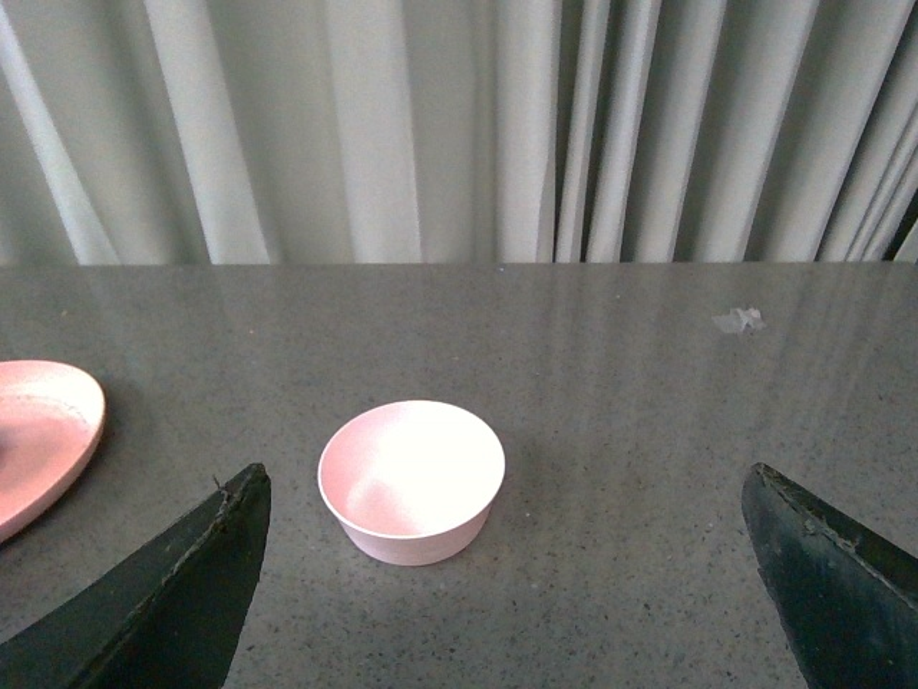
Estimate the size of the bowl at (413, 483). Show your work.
Actual size ≈ 11.6 cm
Opposite edges: (368, 411), (466, 545)
Apparent size = √((466 − 368)² + (545 − 411)²) = 166 px
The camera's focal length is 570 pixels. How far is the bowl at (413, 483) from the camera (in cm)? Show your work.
Depth = focal length × actual size ÷ apparent size = 570 × 11.6 ÷ 166 = 39.8 cm
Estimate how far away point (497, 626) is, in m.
0.322
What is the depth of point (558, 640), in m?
0.315
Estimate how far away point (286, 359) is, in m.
0.544
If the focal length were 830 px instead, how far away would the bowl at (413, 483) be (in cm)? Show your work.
Depth = focal length × actual size ÷ apparent size = 830 × 11.6 ÷ 166 = 58.0 cm
